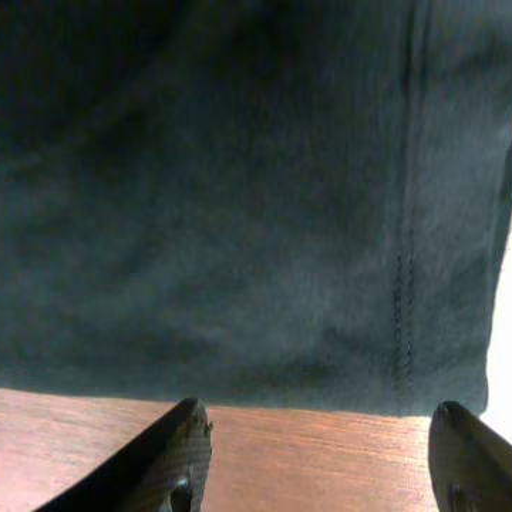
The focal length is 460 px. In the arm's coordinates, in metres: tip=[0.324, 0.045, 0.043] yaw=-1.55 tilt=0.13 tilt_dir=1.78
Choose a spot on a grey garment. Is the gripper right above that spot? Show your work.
Grey garment: at (191, 184)
Going straight down, the gripper lands at: (340, 298)
Offset right in the picture ≈ -0.043 m
Offset up in the picture ≈ 0.034 m
Picture right, in the arm's axes = (cos(yaw), sin(yaw)) = (cos(-1.55), sin(-1.55)) = (0.021, -1.000)
Picture up, in the arm's axes = (-sin(yaw), cos(yaw)) = (1.000, 0.021)
Move = offset right · picture right + offset up · picture up = -0.043 · (0.021, -1.000) + 0.034 · (1.000, 0.021) = (0.033, 0.044) m
Goal = tip + move = (0.324, 0.045) + (0.033, 0.044) = (0.357, 0.089) m
Length of the move = √(0.033² + 0.044²) = 0.055 m
Lined up (within 0.02 m)? 0.055 ≥ 0.02, so no
